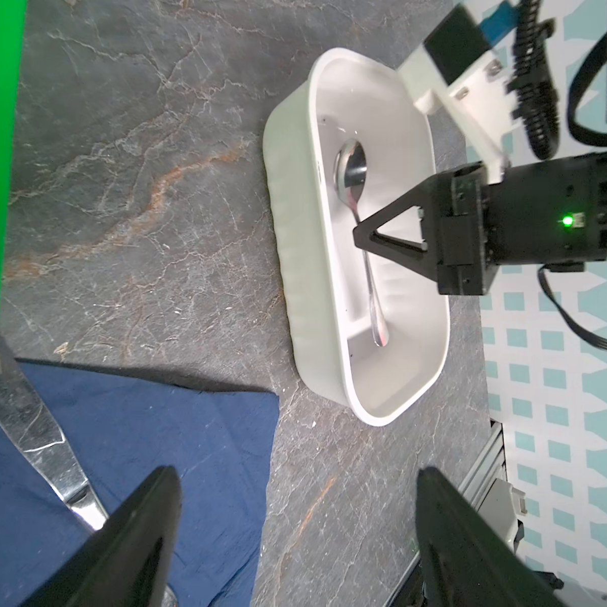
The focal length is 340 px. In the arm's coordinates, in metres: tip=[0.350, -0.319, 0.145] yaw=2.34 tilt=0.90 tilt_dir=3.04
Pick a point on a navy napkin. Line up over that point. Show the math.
Navy napkin: pixel (144, 421)
Where the gripper would land: (131, 405)
Offset right in the image ≈ 0.007 m
Offset up in the image ≈ -0.009 m
Image right, in the arm's axes = (cos(yaw), sin(yaw)) = (cos(2.34), sin(2.34)) = (-0.696, 0.718)
Image up, in the arm's axes = (-sin(yaw), cos(yaw)) = (-0.718, -0.696)
Move = offset right × image right + offset up × image up = 0.007 × (-0.696, 0.718) + (-0.009) × (-0.718, -0.696) = (0.002, 0.011) m
Goal = tip + move = (0.350, -0.319) + (0.002, 0.011) = (0.352, -0.308) m
Distance to move = √(0.002² + 0.011²) = 0.011 m
Lined up before moving (within 0.02 m)? 0.011 < 0.02, so yes
